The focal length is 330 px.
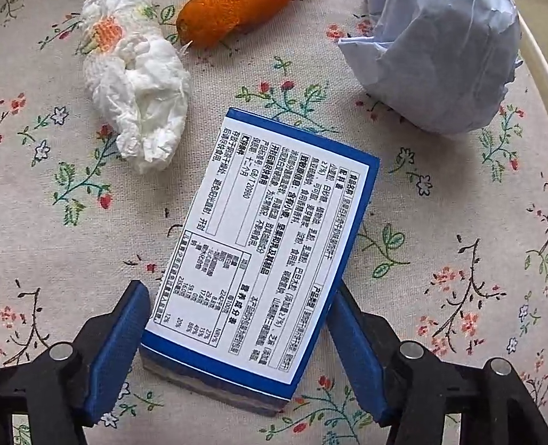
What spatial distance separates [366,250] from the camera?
0.13 meters

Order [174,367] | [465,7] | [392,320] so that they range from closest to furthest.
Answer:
[465,7] → [174,367] → [392,320]

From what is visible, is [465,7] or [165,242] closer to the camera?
[465,7]

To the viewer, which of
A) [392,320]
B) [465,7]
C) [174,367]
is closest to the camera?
[465,7]

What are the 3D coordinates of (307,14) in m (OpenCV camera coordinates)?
(0.019, -0.098, 0.133)

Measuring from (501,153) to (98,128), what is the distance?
0.20 meters

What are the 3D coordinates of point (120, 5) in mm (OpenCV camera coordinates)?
(-57, -83, 96)

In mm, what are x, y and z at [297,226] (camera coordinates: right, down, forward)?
(7, 1, 106)

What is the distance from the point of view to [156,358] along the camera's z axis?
10.5cm

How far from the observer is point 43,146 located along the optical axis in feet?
0.38

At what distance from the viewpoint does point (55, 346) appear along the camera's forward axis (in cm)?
6.9

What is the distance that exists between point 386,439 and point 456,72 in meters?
0.15

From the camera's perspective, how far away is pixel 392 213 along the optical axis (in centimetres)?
13.1

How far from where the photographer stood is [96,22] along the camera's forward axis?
94 mm

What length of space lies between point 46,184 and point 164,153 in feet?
0.20

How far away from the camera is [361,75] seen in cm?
11.7

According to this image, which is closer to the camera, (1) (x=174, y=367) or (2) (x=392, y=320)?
(1) (x=174, y=367)

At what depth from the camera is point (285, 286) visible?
0.10m

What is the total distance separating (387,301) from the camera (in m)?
0.13

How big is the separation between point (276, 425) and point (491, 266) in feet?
0.40

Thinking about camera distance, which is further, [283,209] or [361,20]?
[361,20]

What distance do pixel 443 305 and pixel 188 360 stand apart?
0.356 ft
